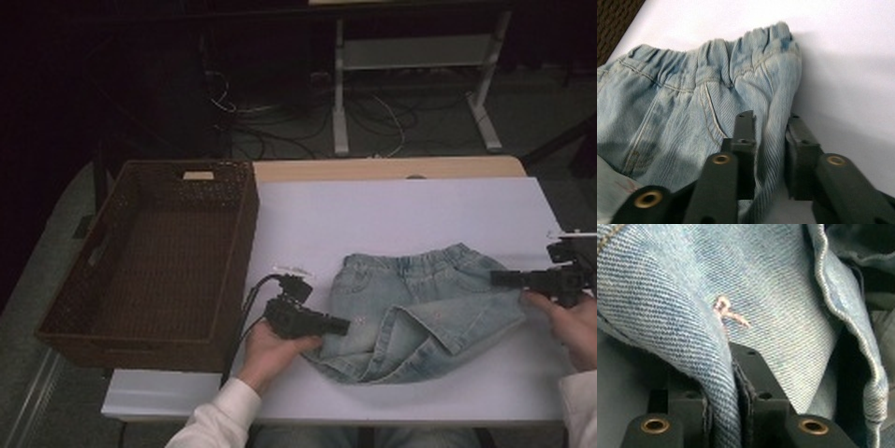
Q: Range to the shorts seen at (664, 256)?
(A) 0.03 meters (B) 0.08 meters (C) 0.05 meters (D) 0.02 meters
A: B
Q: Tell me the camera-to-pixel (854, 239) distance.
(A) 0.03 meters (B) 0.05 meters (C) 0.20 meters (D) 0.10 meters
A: C
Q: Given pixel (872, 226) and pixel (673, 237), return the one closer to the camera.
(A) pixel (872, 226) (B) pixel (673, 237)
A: B
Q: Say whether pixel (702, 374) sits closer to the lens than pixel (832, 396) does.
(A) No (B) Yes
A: B
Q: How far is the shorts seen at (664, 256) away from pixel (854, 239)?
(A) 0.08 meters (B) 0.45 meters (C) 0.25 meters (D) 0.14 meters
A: D
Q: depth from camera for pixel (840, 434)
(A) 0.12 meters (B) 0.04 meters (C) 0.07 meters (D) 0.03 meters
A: C
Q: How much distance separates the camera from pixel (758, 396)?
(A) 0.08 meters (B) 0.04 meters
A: A
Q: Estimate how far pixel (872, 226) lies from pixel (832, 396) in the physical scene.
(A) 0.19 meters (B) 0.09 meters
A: B
